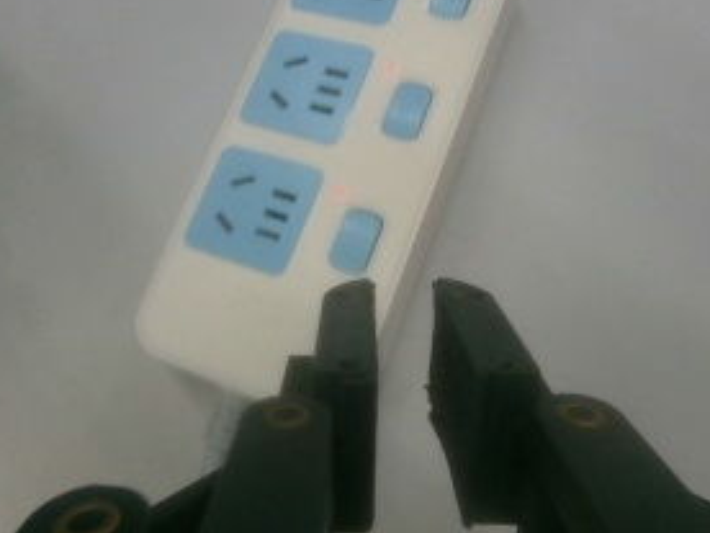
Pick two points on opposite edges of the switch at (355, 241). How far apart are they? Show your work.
Real size ≈ 1.8 cm
Edge pixels: (345, 268), (367, 211)
Apparent size = sqrt((367 - 345)^2 + (268 - 211)^2) = 61 px
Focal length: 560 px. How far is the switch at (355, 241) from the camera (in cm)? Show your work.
Distance from the camera = focal length * real size / apparent size = 560 * 1.8 / 61 = 16.5 cm
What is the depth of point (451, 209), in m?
0.185
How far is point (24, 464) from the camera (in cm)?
19.0
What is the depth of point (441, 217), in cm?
18.4
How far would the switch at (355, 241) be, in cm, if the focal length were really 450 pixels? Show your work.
Distance from the camera = focal length * real size / apparent size = 450 * 1.8 / 61 = 13.3 cm
